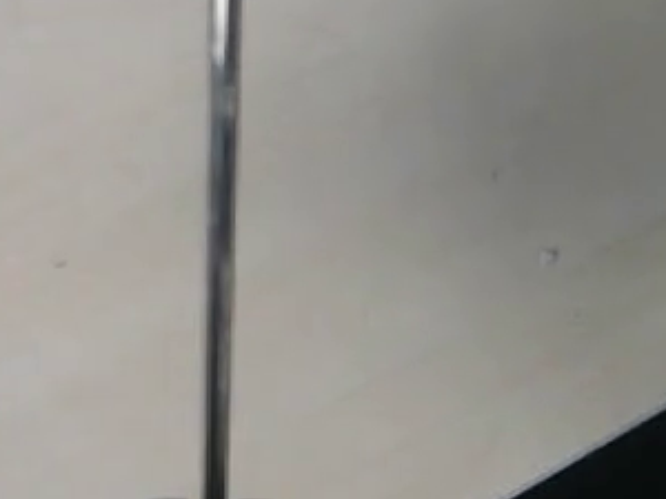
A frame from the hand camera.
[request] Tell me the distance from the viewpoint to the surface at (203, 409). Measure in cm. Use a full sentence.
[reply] The camera is separated from the surface at (203, 409) by 21.0 cm.
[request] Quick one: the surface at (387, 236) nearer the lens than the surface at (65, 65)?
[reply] Nope.
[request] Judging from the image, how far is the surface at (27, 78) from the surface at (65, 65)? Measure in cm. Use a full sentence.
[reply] The actual distance between the surface at (27, 78) and the surface at (65, 65) is close to 0.7 cm.
